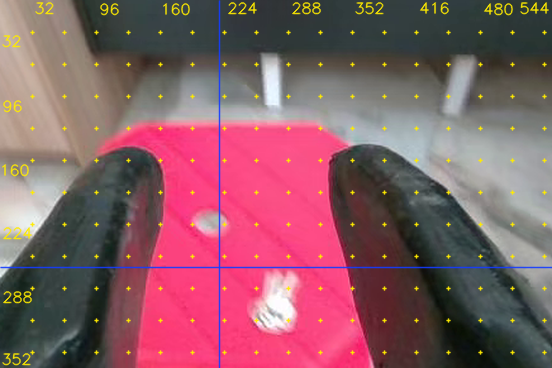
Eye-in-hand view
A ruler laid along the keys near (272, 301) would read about 2.0 in.
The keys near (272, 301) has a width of 1.1 in.
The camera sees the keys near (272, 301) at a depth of 15.3 in.
